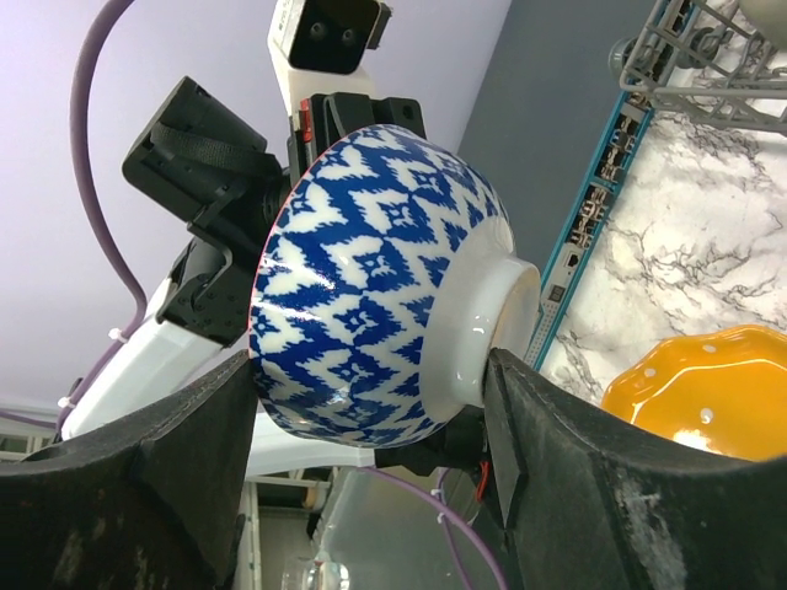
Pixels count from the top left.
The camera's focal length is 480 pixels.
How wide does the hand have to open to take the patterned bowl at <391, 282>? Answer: About 6.7 centimeters
